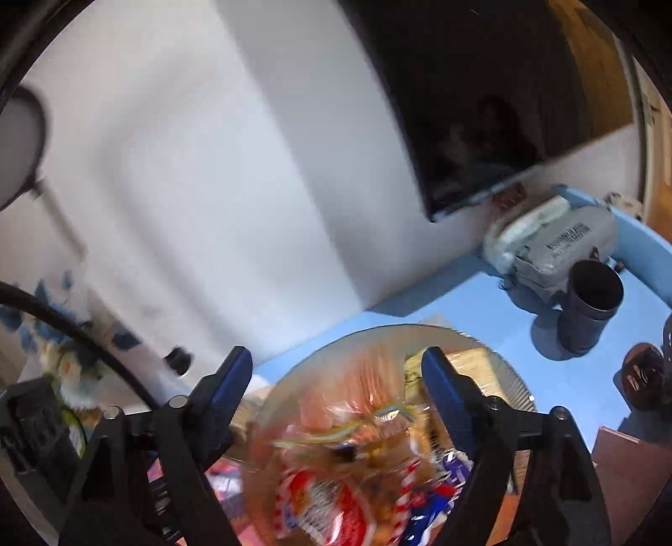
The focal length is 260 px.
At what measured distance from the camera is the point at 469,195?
24.8cm

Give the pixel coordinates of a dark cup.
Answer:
(588, 307)

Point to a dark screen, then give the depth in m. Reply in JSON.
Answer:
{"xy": [462, 105], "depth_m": 0.197}

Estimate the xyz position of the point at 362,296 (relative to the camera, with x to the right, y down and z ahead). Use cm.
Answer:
(4.5, 2.6, 41.9)

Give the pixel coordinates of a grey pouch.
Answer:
[563,244]

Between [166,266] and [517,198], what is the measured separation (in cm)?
53.6

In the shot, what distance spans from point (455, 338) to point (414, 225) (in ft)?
0.676

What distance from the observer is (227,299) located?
1.169ft

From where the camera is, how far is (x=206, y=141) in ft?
0.796

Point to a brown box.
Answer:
(630,462)

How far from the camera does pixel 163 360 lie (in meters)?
0.380

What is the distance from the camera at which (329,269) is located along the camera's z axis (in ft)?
1.233

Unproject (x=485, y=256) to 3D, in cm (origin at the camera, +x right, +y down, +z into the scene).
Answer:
(22.5, -3.6, 33.9)

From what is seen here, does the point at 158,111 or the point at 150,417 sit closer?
the point at 150,417

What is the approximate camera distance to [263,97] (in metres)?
0.234

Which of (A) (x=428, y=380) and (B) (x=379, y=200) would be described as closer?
(A) (x=428, y=380)

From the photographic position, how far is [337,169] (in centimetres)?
30.1

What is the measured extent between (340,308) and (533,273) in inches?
11.56

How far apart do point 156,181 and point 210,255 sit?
126 millimetres

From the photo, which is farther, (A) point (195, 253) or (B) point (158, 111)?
(A) point (195, 253)

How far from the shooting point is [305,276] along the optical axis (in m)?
0.372
